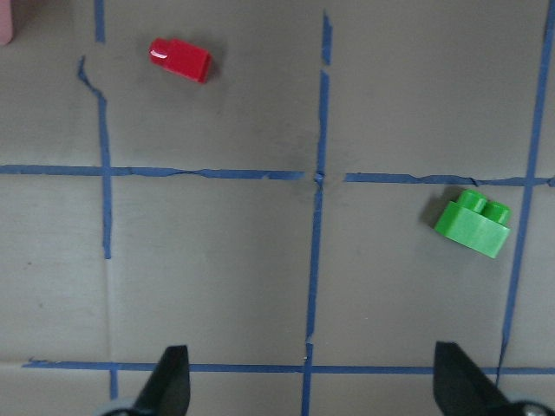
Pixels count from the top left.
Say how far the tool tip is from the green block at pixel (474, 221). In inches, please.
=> 13.3 in
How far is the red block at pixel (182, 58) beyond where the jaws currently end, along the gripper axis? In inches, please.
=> 10.1 in
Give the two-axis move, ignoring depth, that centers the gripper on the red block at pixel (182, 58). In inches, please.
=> 4.2 in to the left, 7.0 in up
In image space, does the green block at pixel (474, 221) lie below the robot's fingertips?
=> no
